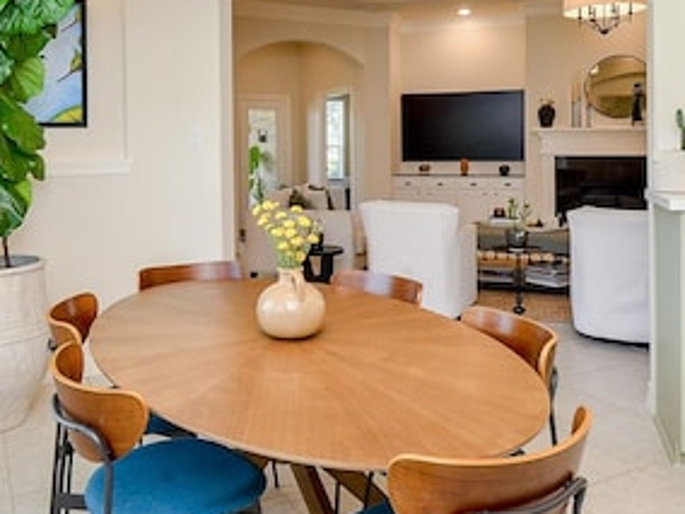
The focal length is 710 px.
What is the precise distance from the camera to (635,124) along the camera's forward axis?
745 centimetres

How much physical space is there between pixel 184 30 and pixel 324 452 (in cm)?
304

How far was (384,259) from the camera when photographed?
16.2 feet

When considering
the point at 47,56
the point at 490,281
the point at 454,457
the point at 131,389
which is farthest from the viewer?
the point at 490,281

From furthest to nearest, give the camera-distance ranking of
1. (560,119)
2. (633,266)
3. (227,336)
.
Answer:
(560,119) > (633,266) > (227,336)

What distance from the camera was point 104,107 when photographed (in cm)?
389

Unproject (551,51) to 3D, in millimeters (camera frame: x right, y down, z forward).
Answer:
(2309, -2298, 7814)

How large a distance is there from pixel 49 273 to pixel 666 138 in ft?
10.5

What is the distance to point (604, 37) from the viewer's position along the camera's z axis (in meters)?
7.58

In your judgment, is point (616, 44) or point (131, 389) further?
point (616, 44)

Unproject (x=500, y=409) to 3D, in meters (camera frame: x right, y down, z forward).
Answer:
(0.34, 0.32, 1.61)

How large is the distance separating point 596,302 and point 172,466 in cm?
344

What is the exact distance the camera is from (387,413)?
1.57m

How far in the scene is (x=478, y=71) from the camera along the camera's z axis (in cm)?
880

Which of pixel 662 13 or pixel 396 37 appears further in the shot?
pixel 396 37

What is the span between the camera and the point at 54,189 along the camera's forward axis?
148 inches

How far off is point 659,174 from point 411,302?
1.44 m

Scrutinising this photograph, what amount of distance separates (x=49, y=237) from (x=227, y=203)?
3.23ft

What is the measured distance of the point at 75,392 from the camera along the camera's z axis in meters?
1.69

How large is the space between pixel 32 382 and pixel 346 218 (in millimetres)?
3741

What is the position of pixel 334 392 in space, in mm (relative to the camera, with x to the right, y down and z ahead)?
(-23, 300, 1679)

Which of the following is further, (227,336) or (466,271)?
(466,271)

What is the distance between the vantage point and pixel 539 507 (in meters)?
1.33
